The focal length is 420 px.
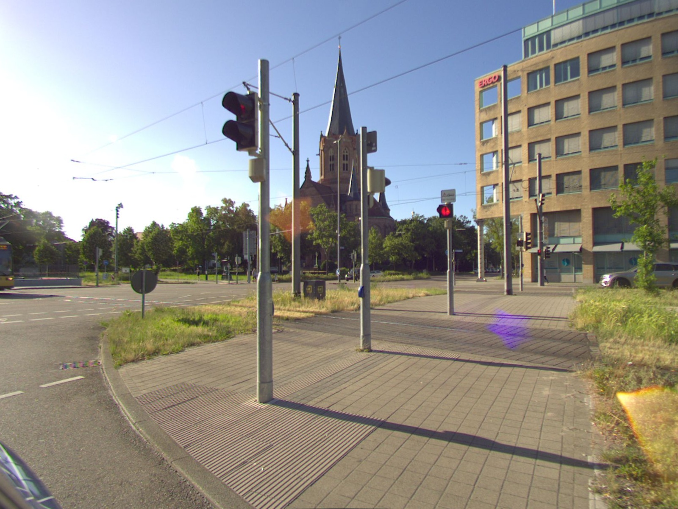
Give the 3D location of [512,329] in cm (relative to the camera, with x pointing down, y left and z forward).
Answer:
(154, -368, 889)

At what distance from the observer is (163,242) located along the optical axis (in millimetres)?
58206

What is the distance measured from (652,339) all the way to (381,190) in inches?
214

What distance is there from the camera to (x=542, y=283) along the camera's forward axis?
37048 millimetres

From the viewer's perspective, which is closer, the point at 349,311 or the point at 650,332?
the point at 650,332

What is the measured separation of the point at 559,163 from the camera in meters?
40.2

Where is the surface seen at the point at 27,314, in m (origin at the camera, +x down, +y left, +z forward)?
(1.75, 9.37, 12.93)

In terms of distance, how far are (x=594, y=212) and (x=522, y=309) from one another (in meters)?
32.3

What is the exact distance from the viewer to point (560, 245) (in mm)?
40444

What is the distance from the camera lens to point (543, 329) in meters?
8.69

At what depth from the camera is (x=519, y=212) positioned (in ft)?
141

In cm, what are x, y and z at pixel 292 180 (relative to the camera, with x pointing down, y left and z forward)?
(-249, 159, 1470)

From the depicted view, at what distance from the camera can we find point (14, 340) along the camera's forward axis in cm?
828

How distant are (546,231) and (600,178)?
731 cm

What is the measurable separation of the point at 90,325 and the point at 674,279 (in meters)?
27.9

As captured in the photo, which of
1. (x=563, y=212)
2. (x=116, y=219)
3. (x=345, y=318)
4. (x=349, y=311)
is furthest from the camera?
(x=116, y=219)

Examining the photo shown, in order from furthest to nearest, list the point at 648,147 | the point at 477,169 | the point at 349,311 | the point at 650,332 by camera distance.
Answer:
the point at 477,169 → the point at 648,147 → the point at 349,311 → the point at 650,332

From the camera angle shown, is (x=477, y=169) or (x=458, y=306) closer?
(x=458, y=306)

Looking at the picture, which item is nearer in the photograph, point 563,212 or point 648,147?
point 648,147

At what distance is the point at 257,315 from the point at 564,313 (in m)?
8.55

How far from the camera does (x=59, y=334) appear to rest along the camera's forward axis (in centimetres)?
890

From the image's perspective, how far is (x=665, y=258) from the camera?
34789 mm

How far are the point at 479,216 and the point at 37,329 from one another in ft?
143
